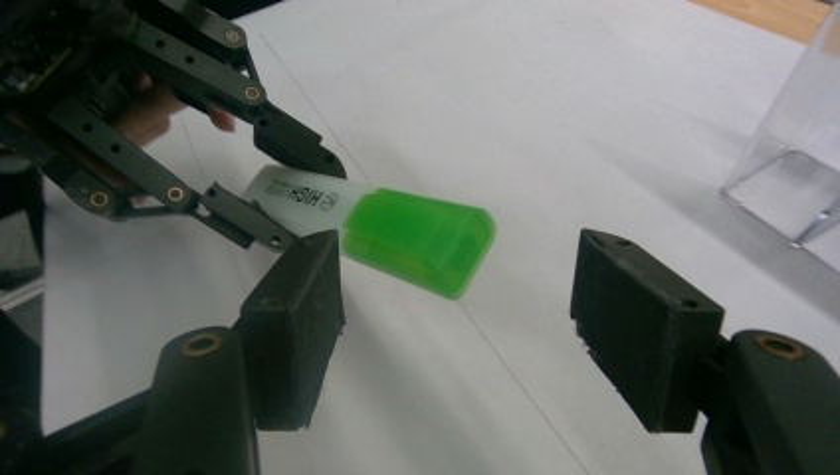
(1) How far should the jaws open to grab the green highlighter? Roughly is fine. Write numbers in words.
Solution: two centimetres
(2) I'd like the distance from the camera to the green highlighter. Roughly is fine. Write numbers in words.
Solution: twelve centimetres
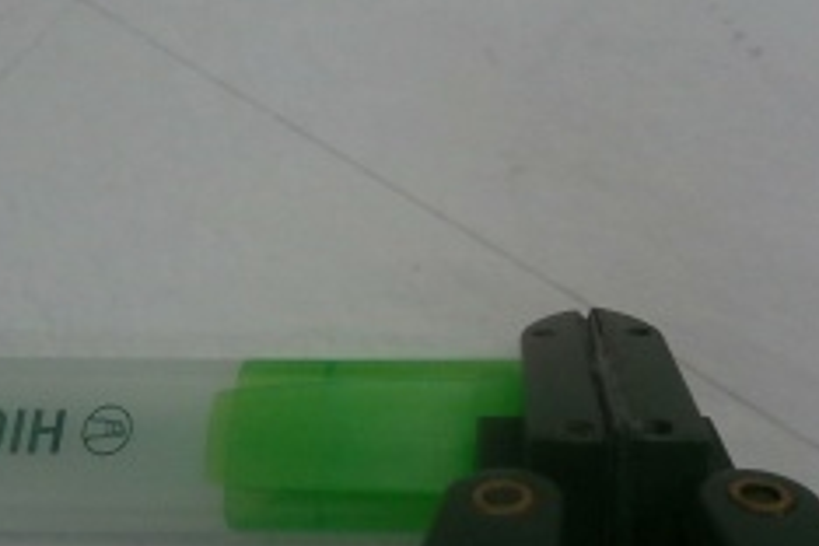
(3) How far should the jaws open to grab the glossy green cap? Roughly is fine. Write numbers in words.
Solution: two centimetres
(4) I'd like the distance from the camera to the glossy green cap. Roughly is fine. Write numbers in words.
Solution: nine centimetres
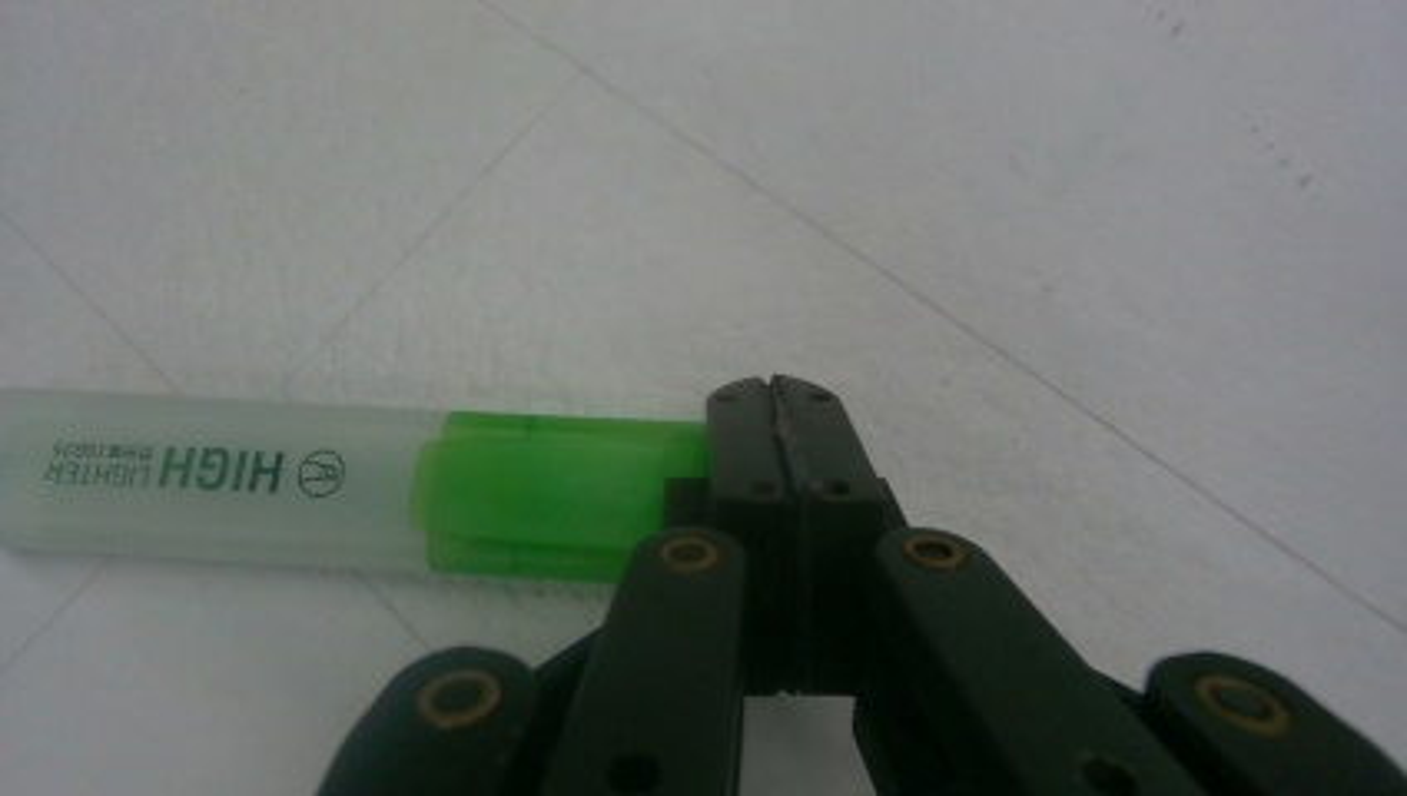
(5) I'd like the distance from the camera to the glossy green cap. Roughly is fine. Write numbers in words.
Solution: nine centimetres
